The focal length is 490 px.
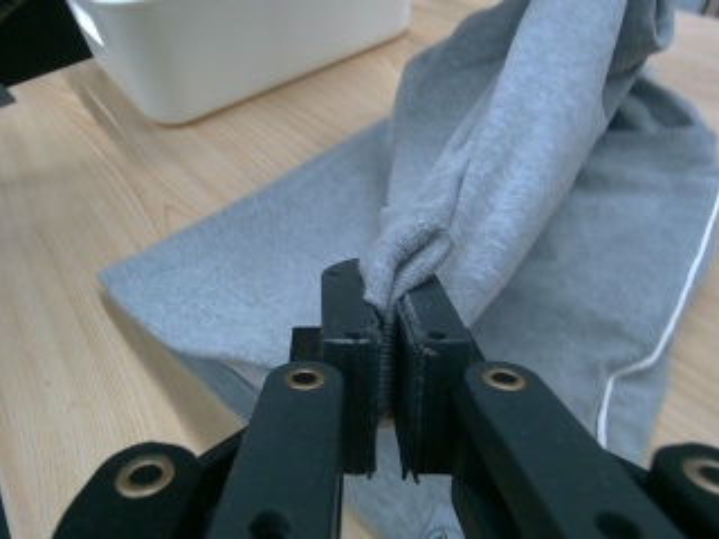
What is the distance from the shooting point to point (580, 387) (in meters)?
0.208

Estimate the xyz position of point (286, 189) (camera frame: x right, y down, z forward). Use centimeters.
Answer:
(-4.7, -5.1, 31.2)

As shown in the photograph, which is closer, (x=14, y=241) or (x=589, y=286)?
(x=589, y=286)

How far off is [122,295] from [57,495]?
0.333 feet

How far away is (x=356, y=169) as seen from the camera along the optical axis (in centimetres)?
32.1

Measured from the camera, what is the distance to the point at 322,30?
391 millimetres

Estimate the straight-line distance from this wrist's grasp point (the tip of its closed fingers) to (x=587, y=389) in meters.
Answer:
0.139

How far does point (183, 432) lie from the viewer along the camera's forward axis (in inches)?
8.06

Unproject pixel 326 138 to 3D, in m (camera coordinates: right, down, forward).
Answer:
(-0.024, -0.094, 0.350)

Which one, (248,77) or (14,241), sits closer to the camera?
(14,241)

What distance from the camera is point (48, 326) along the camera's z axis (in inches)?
9.70

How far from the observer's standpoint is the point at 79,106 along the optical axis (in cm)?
40.9

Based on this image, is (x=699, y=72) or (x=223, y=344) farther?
(x=699, y=72)

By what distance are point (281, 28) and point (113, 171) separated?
166 mm

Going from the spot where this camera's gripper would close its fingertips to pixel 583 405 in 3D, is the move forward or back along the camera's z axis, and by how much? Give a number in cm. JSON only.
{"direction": "forward", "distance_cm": 9.0}

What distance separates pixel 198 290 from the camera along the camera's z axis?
258mm

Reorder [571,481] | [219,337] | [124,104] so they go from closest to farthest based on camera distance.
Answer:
1. [571,481]
2. [219,337]
3. [124,104]

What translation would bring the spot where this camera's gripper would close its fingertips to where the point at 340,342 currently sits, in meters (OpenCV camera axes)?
(-0.005, 0.005, -0.034)

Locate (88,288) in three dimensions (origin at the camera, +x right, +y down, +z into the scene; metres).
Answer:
(-0.152, 0.011, 0.264)

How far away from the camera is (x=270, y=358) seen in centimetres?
22.2

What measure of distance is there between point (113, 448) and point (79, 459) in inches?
0.56

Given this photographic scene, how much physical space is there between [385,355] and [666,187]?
24.5 centimetres

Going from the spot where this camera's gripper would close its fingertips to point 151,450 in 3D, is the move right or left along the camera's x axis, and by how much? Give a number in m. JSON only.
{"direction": "left", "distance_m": 0.028}

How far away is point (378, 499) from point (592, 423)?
0.295ft

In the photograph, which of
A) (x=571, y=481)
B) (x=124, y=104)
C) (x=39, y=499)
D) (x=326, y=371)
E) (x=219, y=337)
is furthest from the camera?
(x=124, y=104)

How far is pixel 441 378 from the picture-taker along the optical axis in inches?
3.06
